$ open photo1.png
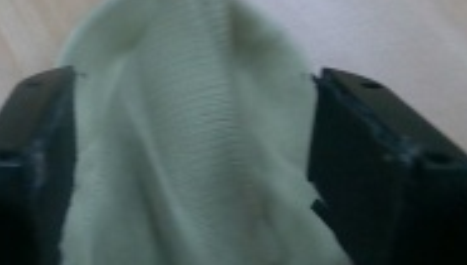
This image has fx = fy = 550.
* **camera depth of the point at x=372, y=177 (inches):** 3.1
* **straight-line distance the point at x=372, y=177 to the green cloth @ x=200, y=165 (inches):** 1.3
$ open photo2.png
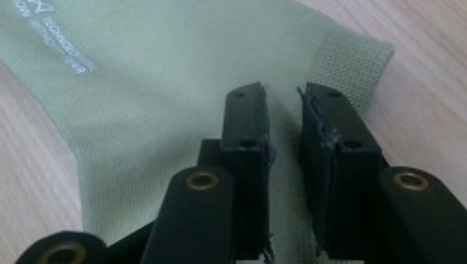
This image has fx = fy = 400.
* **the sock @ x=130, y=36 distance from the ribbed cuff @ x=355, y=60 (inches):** 2.3
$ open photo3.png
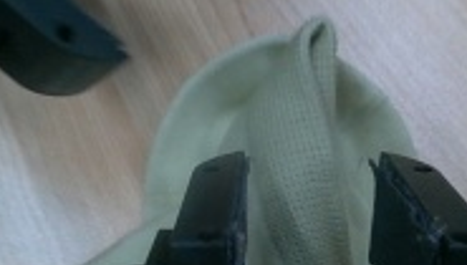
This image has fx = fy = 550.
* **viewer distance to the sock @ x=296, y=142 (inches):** 4.0
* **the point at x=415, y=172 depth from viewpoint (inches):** 3.4
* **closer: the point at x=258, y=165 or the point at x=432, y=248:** point at x=432, y=248
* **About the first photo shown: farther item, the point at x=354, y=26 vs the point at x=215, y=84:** point at x=354, y=26
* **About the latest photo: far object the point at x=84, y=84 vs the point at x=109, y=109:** point at x=109, y=109
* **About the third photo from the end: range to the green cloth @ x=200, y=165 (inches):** 4.0
